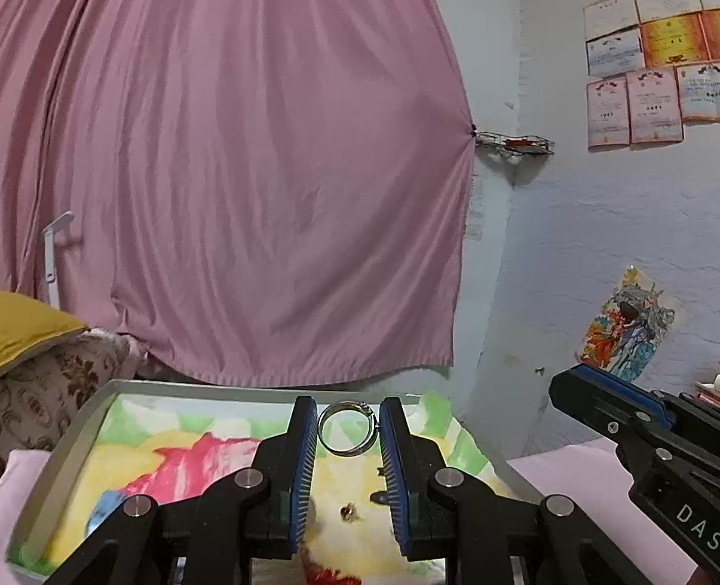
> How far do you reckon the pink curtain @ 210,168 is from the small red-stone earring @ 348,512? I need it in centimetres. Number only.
117.2
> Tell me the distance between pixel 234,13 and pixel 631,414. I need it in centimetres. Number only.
148.8
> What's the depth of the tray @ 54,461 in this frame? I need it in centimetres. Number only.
16.4
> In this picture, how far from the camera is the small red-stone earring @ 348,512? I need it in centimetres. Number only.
23.3
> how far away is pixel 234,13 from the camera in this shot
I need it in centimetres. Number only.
99.1
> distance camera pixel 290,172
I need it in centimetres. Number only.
118.2
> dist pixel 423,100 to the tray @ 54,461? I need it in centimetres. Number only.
141.8
